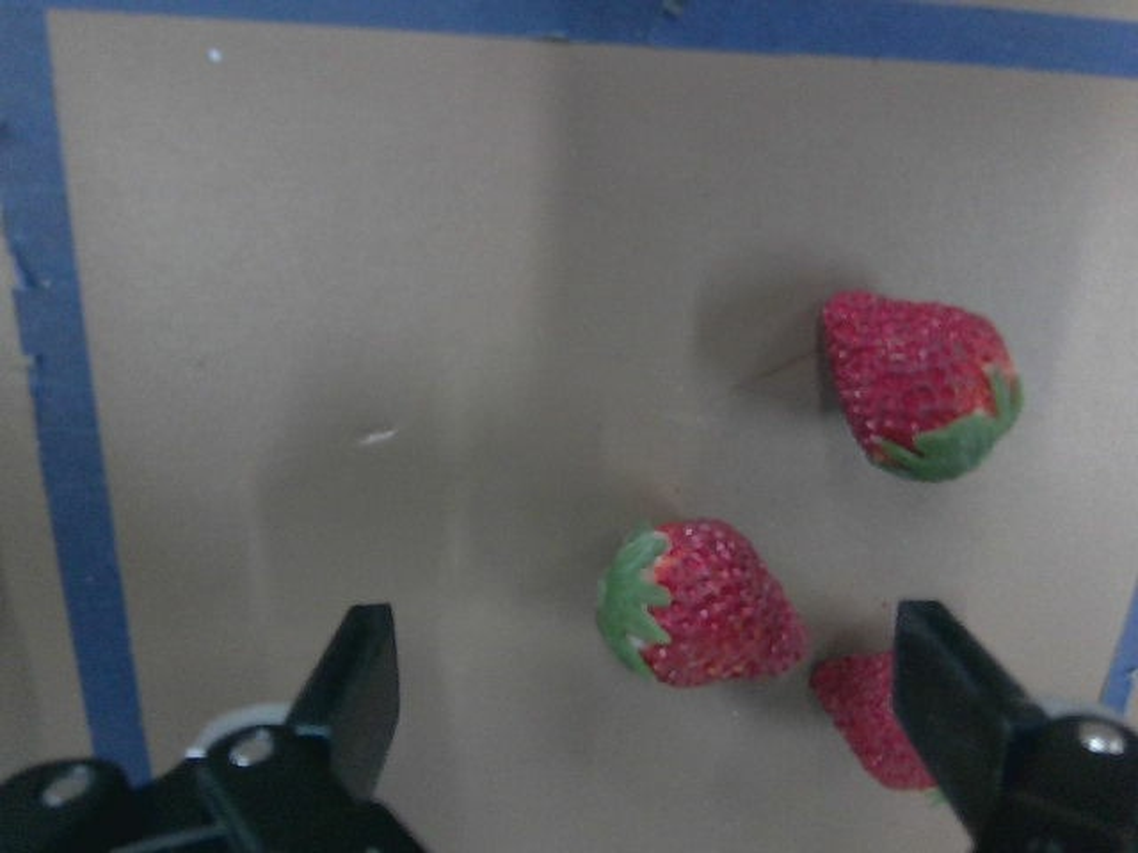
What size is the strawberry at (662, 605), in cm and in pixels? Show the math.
True span ≈ 3.5 cm
Endpoints: (597, 614), (782, 591)
Span in the image = √((782 − 597)² + (614 − 591)²) = 186 px
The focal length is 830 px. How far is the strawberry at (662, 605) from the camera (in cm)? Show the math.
Distance = focal length × true span ÷ span in the image = 830 × 3.5 ÷ 186 = 15.6 cm
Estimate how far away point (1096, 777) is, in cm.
9.2
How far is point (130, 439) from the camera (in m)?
0.140
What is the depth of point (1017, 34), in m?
0.150
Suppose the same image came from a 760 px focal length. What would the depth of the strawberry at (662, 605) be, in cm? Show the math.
Distance = focal length × true span ÷ span in the image = 760 × 3.5 ÷ 186 = 14.3 cm
